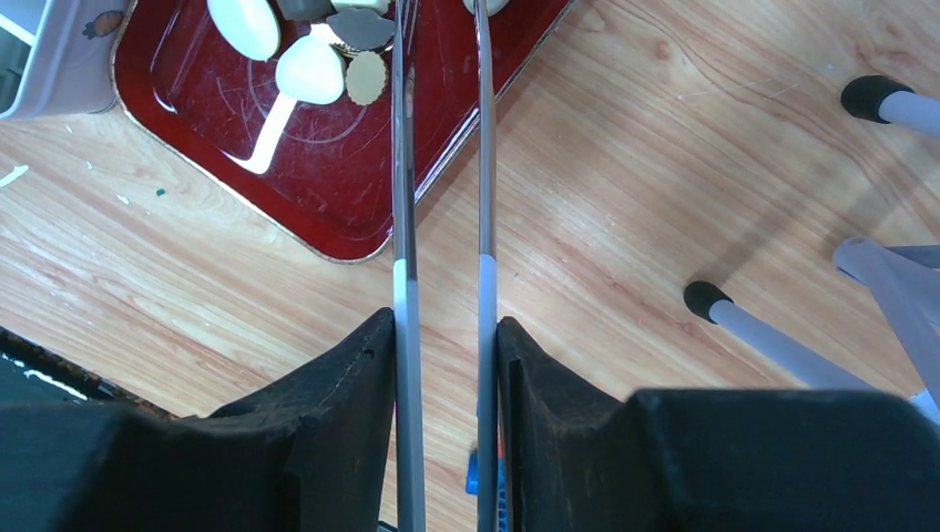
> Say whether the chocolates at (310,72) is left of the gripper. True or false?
True
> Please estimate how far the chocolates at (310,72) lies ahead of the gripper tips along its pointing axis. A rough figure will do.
14 cm
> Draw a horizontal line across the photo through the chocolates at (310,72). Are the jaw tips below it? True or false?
True
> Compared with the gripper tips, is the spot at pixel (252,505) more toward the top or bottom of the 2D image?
Bottom
